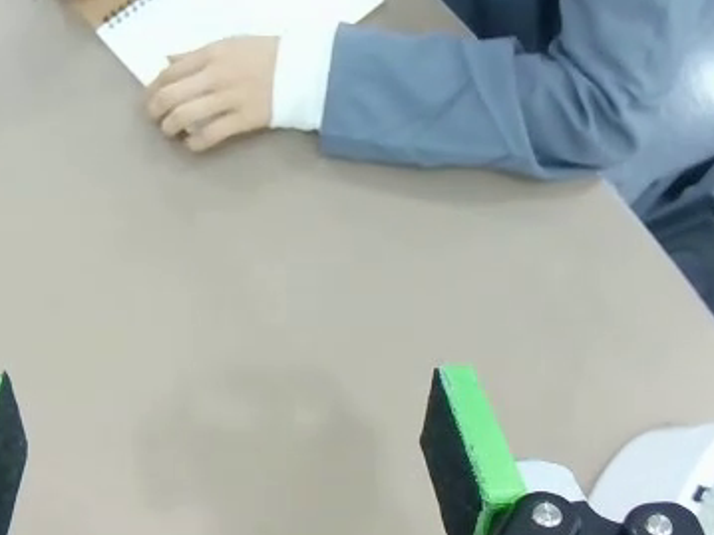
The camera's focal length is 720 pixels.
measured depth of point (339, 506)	50 cm
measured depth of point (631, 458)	50 cm
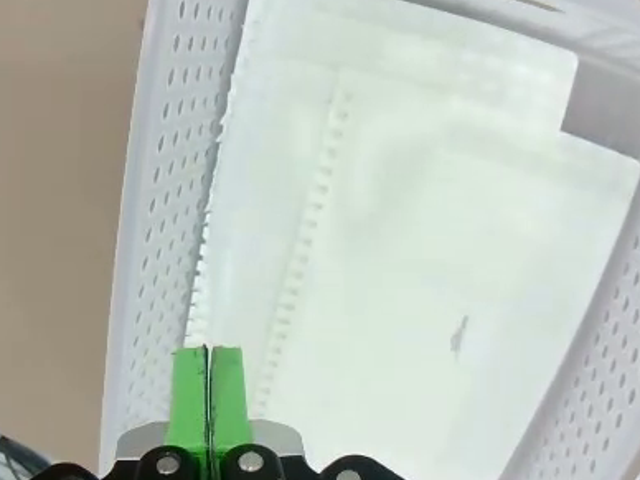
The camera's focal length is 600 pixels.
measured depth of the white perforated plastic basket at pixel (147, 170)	20 cm
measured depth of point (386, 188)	26 cm
